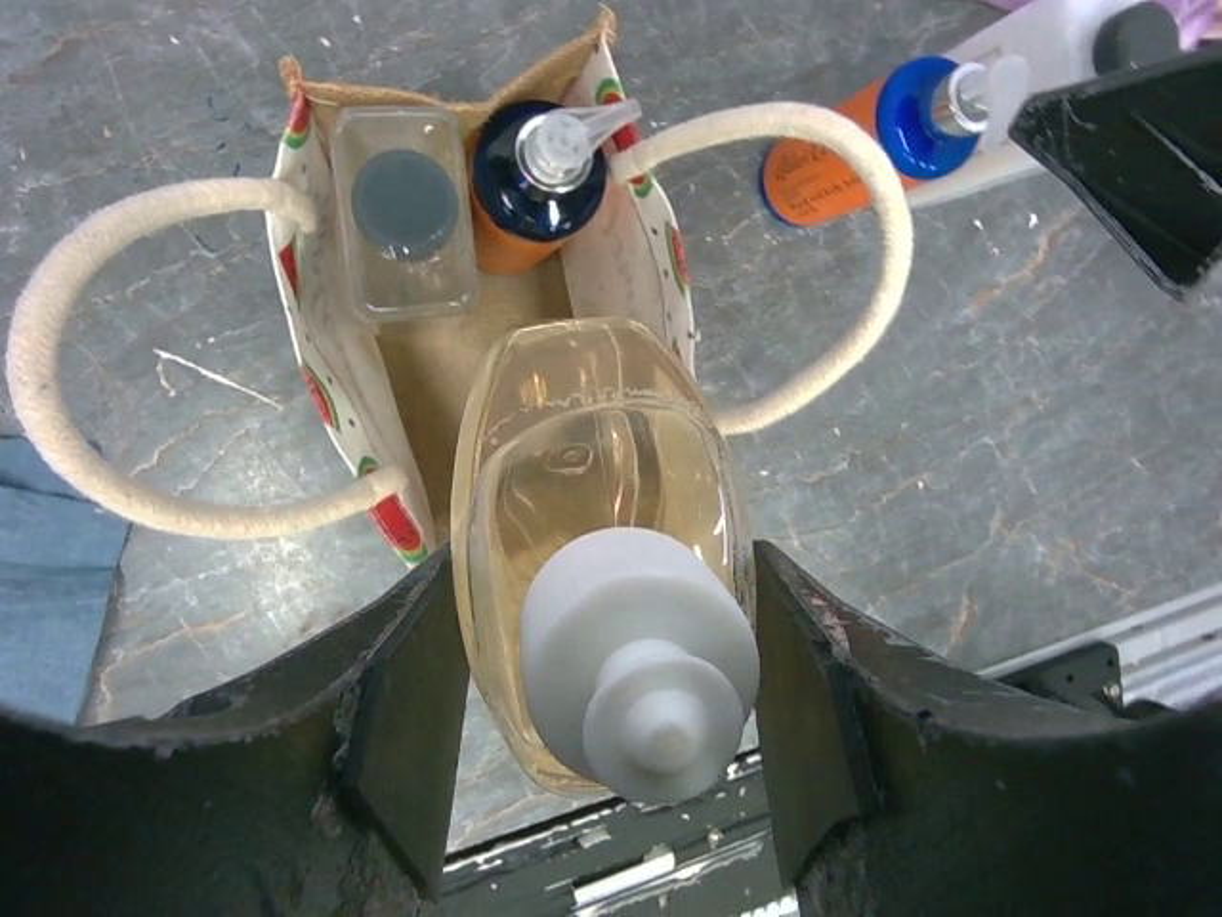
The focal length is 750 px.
What does the white cap at pixel 638,644 measure across (mm)? Just the number.
33
